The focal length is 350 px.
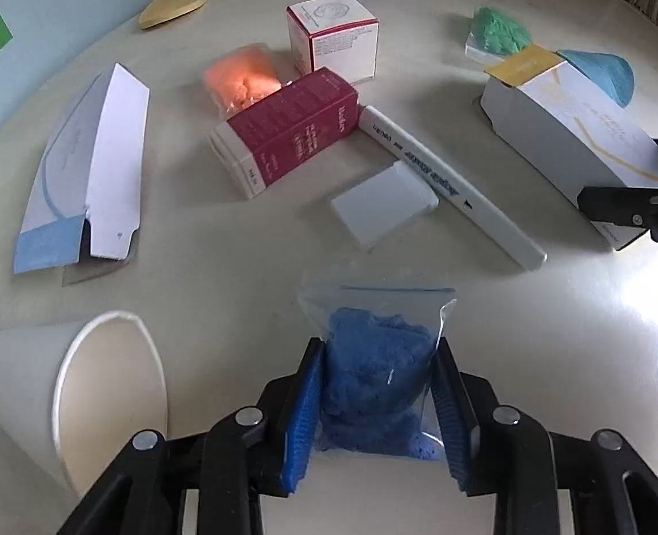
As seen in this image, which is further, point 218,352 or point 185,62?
point 185,62

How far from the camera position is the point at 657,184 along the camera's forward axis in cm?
11.4

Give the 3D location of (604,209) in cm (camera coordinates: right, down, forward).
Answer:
(12.7, -2.8, 12.6)

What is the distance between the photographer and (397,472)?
120 millimetres

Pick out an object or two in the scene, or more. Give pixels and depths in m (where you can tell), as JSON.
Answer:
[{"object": "round worktop", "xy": [577, 369], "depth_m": 0.124}, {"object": "paper cup", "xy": [74, 398]}]

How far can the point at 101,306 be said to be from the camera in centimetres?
15.4

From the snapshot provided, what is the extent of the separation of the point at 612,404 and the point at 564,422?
0.099 ft

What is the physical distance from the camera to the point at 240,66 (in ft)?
0.576

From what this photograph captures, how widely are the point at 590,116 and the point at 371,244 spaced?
13.3cm

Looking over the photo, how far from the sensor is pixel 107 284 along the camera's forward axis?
0.158m

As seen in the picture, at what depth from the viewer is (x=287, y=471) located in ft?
0.214

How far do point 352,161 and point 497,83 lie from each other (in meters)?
0.086

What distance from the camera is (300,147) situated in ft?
0.513

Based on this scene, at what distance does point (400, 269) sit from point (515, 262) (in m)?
0.055

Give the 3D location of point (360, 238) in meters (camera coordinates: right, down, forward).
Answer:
(0.013, -0.013, 0.148)

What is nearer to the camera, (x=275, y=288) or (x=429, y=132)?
(x=275, y=288)

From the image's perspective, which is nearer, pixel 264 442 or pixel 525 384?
pixel 264 442

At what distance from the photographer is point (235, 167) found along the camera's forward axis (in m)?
0.142
